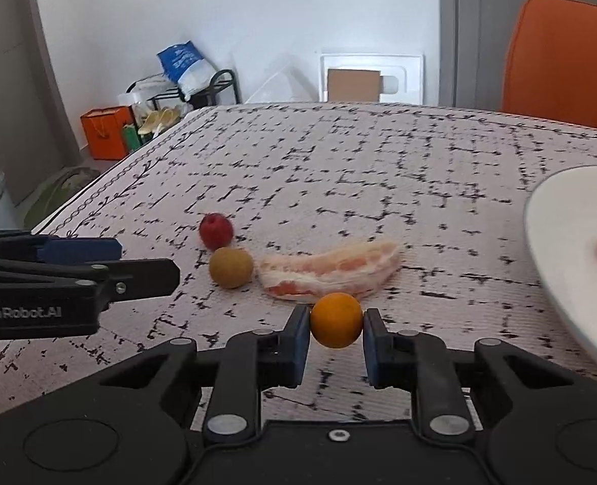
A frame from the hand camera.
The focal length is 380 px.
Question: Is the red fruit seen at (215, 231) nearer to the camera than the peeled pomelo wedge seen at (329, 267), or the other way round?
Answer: The peeled pomelo wedge.

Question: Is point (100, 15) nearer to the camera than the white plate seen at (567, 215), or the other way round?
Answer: The white plate seen at (567, 215).

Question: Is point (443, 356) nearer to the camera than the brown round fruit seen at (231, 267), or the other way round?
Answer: Point (443, 356).

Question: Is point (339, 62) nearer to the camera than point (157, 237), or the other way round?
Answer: Point (157, 237).

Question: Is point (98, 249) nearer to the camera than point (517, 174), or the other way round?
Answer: Point (98, 249).

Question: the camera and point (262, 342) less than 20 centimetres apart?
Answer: Yes.

